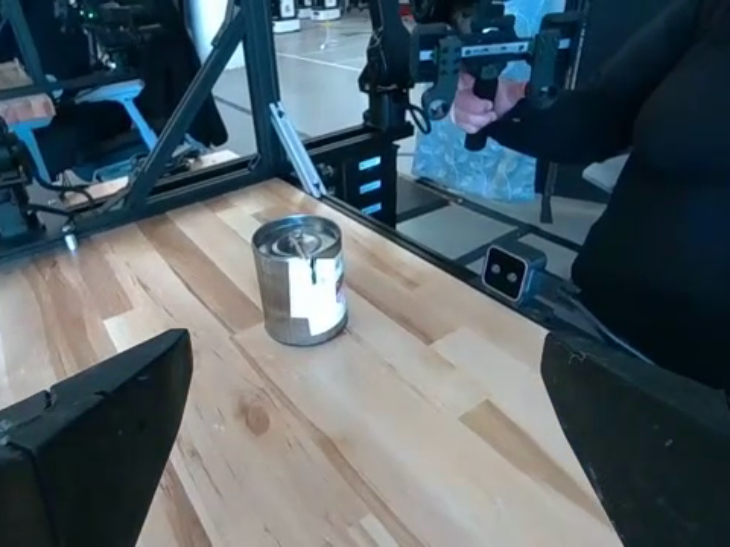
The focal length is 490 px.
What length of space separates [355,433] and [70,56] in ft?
5.636

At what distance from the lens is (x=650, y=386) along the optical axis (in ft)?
0.269

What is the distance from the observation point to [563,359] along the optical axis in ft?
0.340

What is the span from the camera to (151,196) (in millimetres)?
683

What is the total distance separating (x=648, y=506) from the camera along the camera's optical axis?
3.22 inches

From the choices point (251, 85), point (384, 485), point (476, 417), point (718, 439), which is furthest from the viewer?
point (251, 85)

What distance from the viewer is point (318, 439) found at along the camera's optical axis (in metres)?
0.350

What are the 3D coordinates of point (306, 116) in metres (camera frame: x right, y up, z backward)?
(-0.427, 1.131, -3.525)

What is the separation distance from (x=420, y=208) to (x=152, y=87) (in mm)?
1661

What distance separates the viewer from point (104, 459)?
0.224 feet

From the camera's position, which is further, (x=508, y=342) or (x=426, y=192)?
(x=426, y=192)

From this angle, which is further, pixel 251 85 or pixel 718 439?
pixel 251 85

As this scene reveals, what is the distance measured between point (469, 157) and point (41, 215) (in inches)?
96.39

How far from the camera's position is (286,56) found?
16.815ft

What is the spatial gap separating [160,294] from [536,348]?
37.6 centimetres

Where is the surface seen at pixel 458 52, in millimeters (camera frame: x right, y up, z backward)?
(74, 178, -402)

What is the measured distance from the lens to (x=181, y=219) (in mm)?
667
